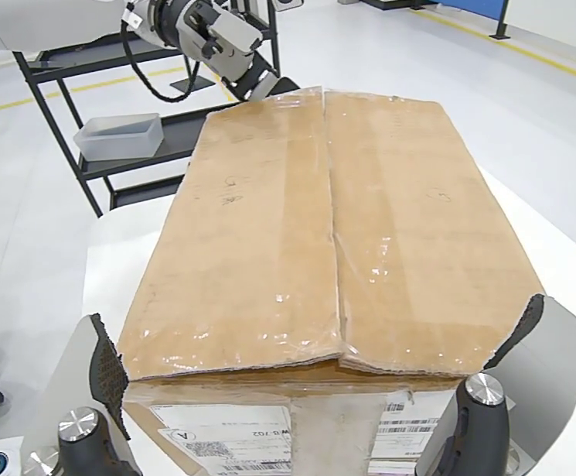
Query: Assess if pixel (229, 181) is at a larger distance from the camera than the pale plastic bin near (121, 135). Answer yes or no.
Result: No.
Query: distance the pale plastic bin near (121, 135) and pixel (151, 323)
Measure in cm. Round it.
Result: Somewhere around 135 cm.
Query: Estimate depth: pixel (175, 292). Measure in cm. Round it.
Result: Close to 21 cm.
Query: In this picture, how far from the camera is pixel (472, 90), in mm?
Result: I'd say 2491 mm.
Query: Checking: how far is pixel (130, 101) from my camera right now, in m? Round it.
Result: I'd estimate 2.60 m.
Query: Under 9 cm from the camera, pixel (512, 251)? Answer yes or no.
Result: No.
